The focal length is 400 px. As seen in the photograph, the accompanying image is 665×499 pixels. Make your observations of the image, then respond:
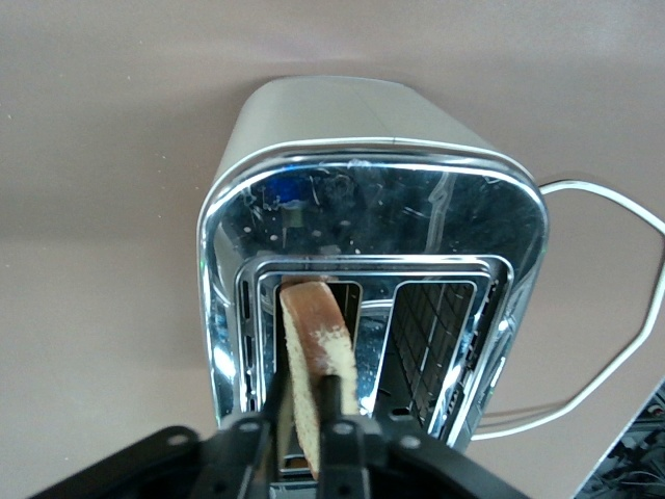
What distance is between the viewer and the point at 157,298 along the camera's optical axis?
378 mm

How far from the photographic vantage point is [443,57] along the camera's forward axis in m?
0.294

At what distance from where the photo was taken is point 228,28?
0.269 m

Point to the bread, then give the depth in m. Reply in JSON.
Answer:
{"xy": [313, 323], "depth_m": 0.158}

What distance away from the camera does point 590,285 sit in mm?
432

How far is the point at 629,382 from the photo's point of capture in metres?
0.534

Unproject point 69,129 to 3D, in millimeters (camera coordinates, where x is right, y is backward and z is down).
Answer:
(-194, -291, -89)

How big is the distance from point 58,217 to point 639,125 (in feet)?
1.615

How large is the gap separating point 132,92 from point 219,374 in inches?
8.40

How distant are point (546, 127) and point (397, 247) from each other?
249 mm

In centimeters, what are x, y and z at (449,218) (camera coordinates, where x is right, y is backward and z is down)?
(4.5, -15.7, -1.3)

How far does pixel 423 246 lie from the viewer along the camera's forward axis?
0.162 meters

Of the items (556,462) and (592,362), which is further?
(556,462)

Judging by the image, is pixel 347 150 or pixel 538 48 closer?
pixel 347 150

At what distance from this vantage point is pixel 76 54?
267 millimetres

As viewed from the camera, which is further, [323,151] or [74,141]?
[74,141]

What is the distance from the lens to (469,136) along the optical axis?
17.6 centimetres

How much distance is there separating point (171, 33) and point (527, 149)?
0.288 m
